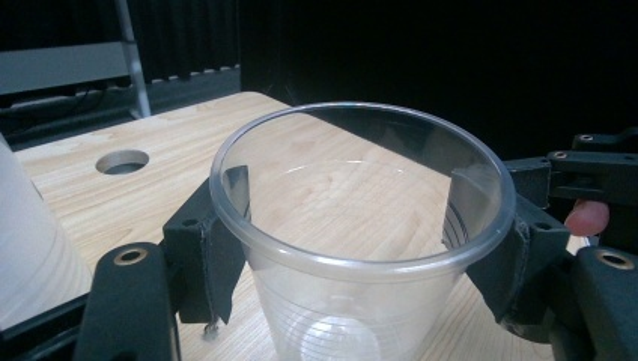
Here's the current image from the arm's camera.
> camera to the spot at (199,112) distance pls
About 0.458 metres.
> How far does the camera sit from the white cup located at (26,248)?
0.072 metres or so.
> Depth estimate for the spot at (57,53), please.
Maybe 1.277 metres.
> What's the range from the camera to the spot at (325,39)?
The depth is 1.023 metres.
> What is the depth value of the spot at (160,42)?
Estimated at 1.981 metres.
> I need to know: is the spot at (60,100) nearer the camera than the spot at (503,309) is? Yes or no?
no
> What is the true 3D distance from the white cup located at (26,248) to the spot at (66,166)?
0.318 metres
> how far the spot at (57,53) from the spot at (199,112)
Roughly 1.256 metres.
